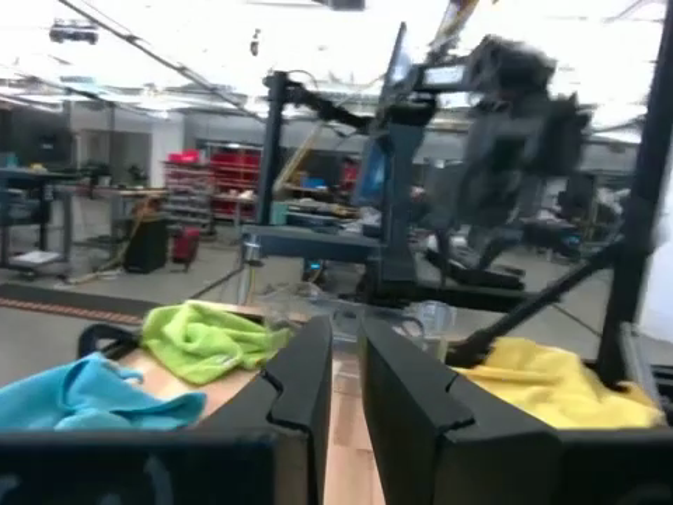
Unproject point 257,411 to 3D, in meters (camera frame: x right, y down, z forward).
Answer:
(-0.011, 0.022, 0.062)

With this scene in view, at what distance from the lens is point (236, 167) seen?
4.487 metres

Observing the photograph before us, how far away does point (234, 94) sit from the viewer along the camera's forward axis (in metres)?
4.407

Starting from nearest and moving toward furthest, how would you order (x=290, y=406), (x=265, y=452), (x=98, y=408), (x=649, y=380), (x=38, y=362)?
(x=265, y=452) < (x=290, y=406) < (x=98, y=408) < (x=649, y=380) < (x=38, y=362)

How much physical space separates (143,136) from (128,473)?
4.967 metres

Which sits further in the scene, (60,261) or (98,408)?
(60,261)

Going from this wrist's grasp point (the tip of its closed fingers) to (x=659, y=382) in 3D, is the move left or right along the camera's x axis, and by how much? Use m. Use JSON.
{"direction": "right", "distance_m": 0.483}

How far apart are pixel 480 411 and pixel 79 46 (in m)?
5.112

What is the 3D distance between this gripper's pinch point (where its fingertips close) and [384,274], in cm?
62.6

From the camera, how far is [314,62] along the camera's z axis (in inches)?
164.77

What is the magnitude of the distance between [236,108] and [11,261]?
2.473m

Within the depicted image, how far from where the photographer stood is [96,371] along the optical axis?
44.4cm

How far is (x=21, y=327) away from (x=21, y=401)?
230.8cm

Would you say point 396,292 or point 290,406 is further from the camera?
point 396,292

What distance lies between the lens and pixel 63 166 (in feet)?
12.407

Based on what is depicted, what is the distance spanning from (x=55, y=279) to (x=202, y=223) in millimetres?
1387

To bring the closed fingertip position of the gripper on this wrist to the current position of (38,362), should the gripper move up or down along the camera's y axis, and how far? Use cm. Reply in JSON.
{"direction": "down", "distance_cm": 47.9}

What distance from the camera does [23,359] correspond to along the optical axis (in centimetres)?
195.3

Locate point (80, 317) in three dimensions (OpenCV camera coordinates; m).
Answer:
(-1.451, 0.370, 2.462)

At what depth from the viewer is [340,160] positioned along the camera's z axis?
391.4 centimetres

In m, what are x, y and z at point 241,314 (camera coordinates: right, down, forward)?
(-0.168, 0.110, 0.793)

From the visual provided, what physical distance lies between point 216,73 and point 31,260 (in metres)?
2.358

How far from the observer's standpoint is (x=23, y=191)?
11.401 ft

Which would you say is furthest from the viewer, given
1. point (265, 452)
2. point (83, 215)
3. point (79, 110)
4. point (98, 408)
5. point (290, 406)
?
point (79, 110)

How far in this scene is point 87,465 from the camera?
34 mm

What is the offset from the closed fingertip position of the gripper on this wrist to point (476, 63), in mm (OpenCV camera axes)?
(149, -226, 397)
